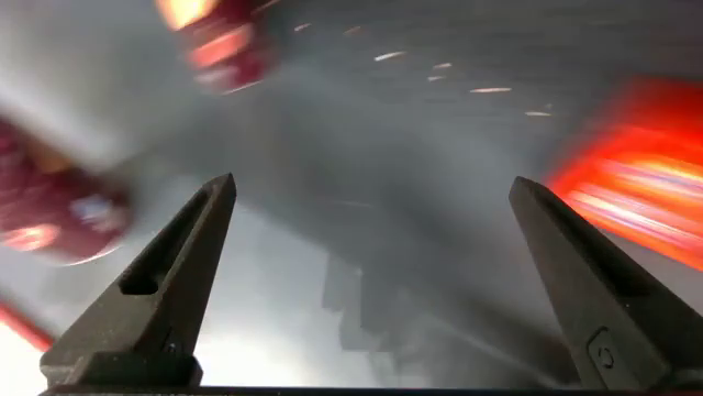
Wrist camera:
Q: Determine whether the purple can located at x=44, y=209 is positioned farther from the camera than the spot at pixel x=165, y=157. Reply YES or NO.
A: NO.
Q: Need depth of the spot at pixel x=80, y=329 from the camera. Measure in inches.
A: 2.6 inches.
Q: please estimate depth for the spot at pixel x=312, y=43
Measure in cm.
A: 36.7 centimetres.
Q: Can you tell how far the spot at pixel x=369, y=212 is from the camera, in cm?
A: 29.8 centimetres.
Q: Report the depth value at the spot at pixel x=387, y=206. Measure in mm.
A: 300 millimetres.
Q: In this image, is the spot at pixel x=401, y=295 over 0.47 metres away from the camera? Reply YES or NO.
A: NO.
